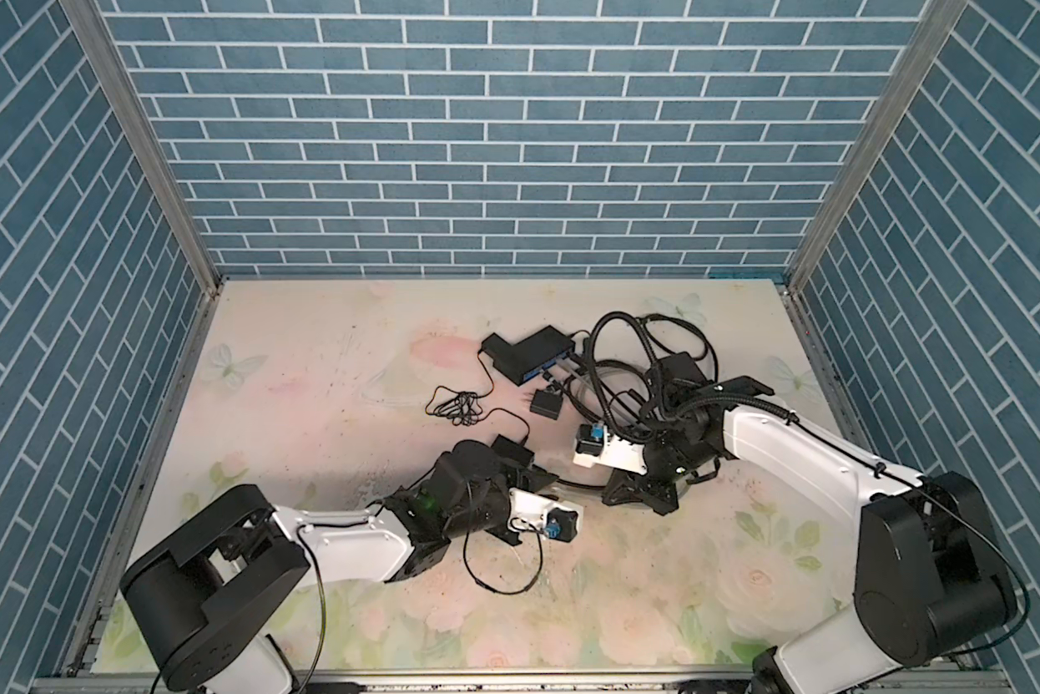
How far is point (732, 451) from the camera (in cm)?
64.1
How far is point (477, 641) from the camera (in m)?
0.812
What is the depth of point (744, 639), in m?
0.815
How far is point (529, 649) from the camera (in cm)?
80.7
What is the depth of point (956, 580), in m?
0.470
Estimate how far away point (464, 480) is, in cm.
66.2
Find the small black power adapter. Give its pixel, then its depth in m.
(546, 402), 1.037 m
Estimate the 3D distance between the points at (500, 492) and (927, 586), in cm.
43.2
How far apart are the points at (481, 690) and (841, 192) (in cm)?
100.8
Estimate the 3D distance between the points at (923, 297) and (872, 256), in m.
0.142
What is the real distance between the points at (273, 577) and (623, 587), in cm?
56.4
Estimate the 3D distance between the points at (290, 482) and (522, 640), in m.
0.420
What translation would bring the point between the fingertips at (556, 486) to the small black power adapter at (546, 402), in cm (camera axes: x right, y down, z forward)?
0.7, -9.4, 19.1
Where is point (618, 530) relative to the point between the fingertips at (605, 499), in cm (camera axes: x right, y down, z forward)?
3.2, 6.1, 5.8
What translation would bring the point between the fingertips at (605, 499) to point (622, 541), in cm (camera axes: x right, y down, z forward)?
3.4, 7.4, 4.8
